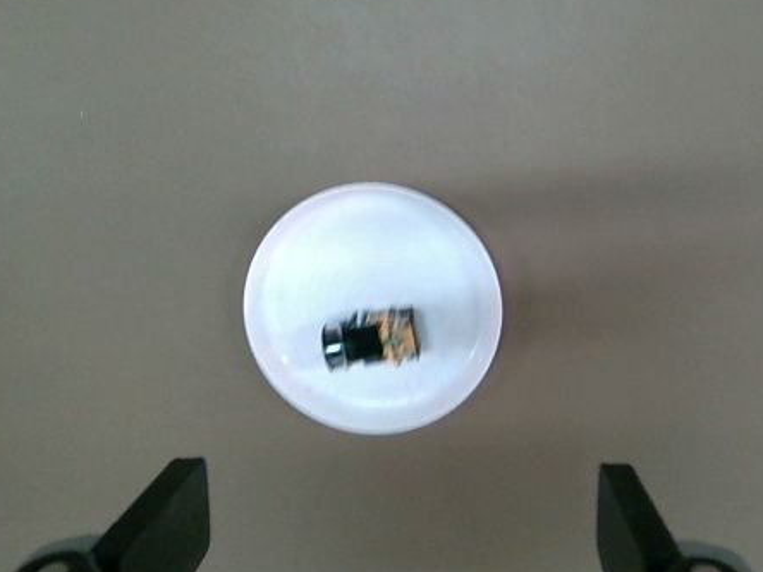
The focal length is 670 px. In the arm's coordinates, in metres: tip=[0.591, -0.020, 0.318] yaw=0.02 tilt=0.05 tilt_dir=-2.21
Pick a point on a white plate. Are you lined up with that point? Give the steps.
White plate: at (354, 248)
Going straight down, the gripper lands at: (448, 250)
Gap right in the image ~ -0.068 m
Gap up in the image ~ 0.002 m
Image right, in the arm's axes = (cos(yaw), sin(yaw)) = (cos(0.02), sin(0.02)) = (1.000, 0.020)
Image up, in the arm's axes = (-sin(yaw), cos(yaw)) = (-0.020, 1.000)
Move = gap right * image right + gap up * image up = -0.068 * (1.000, 0.020) + 0.002 * (-0.020, 1.000) = (-0.068, 0.001) m
Goal = tip + move = (0.591, -0.020) + (-0.068, 0.001) = (0.523, -0.019) m
Length of the move = sqrt((-0.068)**2 + 0.001**2) = 0.068 m
Lined up (within 0.02 m)? 0.068 >= 0.02, so no
